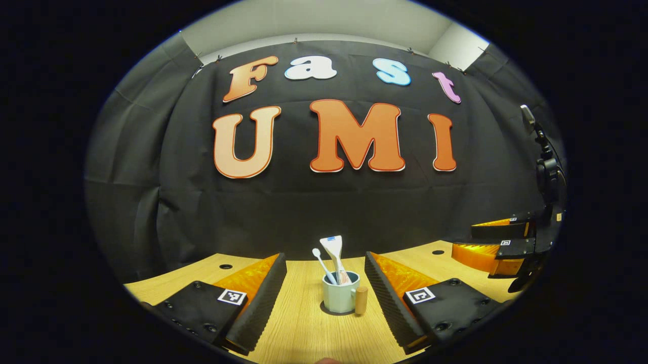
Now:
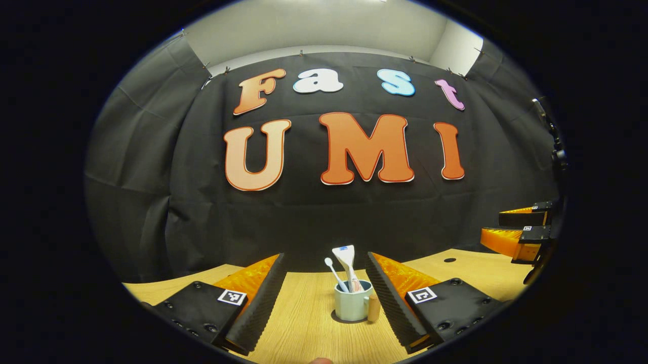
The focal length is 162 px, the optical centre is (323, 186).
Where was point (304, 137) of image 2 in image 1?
[293, 124]
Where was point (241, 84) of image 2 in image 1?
[232, 71]
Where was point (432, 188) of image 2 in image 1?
[423, 179]
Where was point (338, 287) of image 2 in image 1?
[326, 278]
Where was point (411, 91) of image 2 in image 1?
[406, 81]
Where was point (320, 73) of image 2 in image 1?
[313, 60]
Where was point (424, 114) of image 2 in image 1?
[418, 105]
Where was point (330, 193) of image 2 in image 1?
[319, 181]
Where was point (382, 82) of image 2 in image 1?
[378, 71]
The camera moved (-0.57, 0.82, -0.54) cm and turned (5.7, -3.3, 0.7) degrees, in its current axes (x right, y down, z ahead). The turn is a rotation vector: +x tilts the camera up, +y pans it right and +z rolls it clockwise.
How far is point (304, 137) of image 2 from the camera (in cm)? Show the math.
Same point in image 1: (293, 124)
Lens distortion: too large to triangulate
Estimated depth: about 57.5 cm
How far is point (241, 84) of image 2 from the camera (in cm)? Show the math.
Same point in image 1: (232, 71)
Lens distortion: too large to triangulate
Estimated depth: about 63.2 cm
